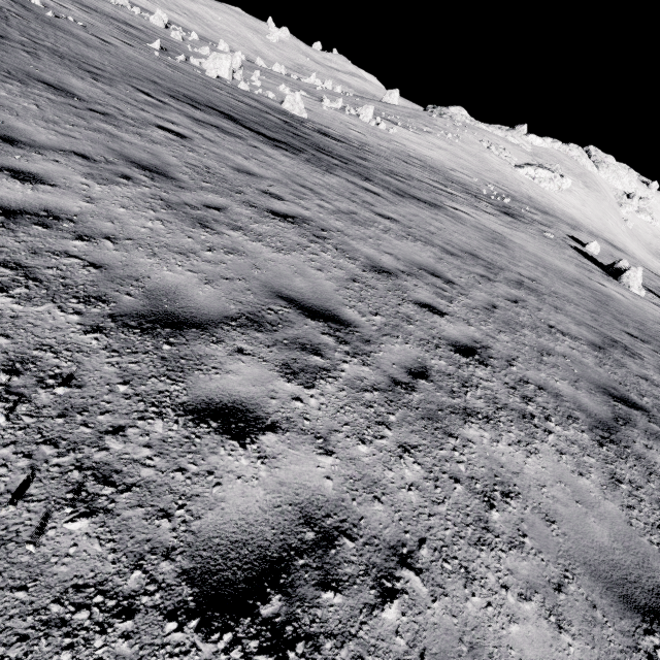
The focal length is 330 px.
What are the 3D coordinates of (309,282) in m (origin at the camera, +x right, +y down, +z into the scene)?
(-0.28, -0.68, 4.65)

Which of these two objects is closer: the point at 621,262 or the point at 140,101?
the point at 140,101

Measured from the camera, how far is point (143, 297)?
311 cm

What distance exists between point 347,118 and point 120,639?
37353 mm

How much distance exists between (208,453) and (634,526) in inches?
165

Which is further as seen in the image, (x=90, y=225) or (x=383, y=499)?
(x=90, y=225)

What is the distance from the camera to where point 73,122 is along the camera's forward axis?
5.88 metres

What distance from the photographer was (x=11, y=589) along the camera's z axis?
1426mm

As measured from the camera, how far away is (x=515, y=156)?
5609 centimetres

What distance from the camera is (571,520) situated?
3.04 meters

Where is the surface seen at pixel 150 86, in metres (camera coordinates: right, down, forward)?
(-5.98, -8.11, 10.97)

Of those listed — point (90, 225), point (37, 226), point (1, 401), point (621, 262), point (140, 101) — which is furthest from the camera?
point (621, 262)

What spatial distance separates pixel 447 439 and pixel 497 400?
134cm

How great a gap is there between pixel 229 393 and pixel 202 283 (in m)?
1.56

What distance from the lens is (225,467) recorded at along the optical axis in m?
2.18

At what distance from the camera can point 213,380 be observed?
8.82 feet

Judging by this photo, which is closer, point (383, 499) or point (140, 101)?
point (383, 499)

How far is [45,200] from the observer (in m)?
3.71

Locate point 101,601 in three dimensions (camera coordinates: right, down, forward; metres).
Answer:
(-1.04, 1.24, 1.50)

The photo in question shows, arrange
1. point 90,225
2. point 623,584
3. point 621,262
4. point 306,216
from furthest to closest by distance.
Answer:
1. point 621,262
2. point 306,216
3. point 90,225
4. point 623,584

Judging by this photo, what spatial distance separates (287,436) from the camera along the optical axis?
254cm

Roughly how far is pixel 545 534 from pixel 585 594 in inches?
16.3

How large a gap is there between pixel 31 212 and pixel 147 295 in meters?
1.66
